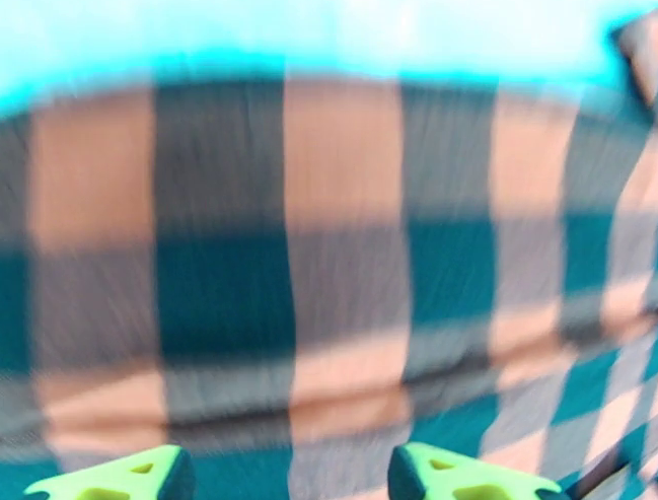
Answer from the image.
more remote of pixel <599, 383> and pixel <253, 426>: pixel <599, 383>
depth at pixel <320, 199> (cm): 13.3
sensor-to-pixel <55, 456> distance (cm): 11.2
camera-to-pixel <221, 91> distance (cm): 12.2
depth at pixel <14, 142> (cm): 10.4
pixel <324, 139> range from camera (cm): 13.2
